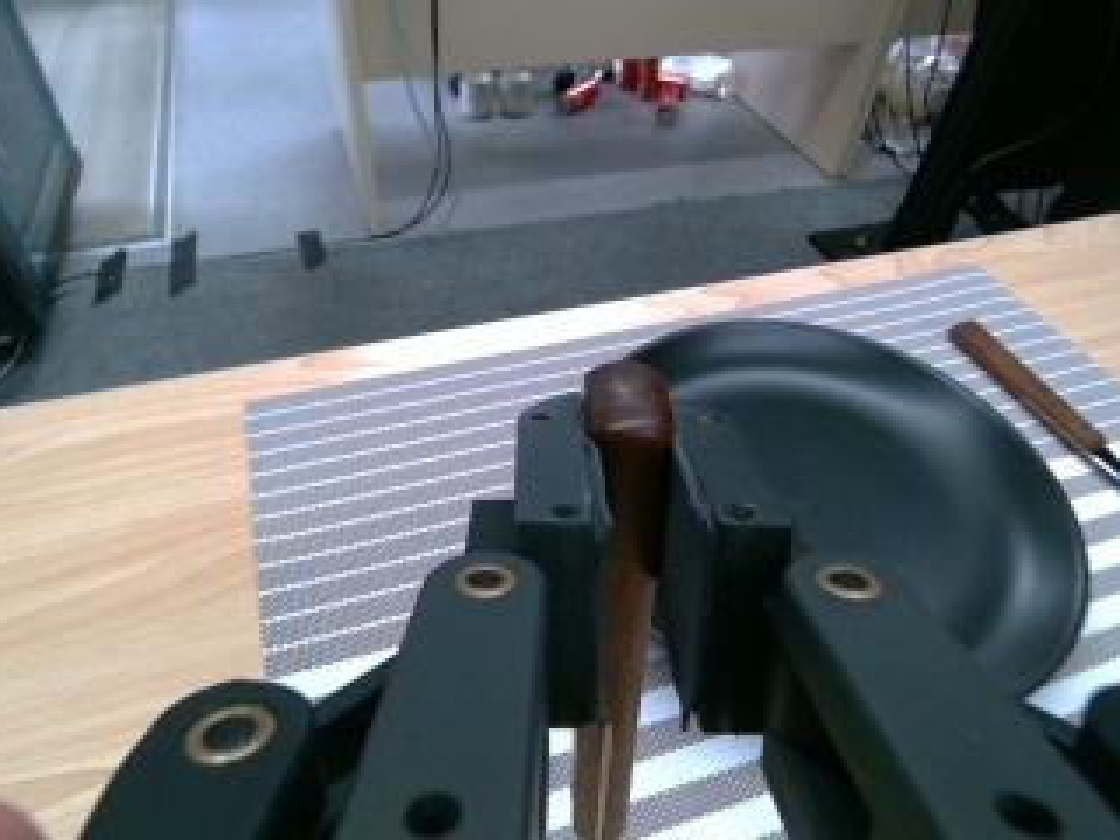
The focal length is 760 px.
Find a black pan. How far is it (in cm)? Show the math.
Location: (911, 481)
Opposite edges: (697, 329), (1084, 613)
Size in pixels = √((1084 − 697)² + (613 − 329)²) = 480 px
Real size ≈ 20.0 cm
Depth = focal length × real size ÷ size in pixels = 760 × 20.0 ÷ 480 = 31.7 cm
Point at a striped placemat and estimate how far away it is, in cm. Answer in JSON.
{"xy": [379, 449], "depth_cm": 35.8}
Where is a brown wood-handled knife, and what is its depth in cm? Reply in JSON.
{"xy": [628, 407], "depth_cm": 9.4}
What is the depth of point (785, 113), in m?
2.092
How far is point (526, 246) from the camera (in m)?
1.683
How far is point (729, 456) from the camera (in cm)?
8.8
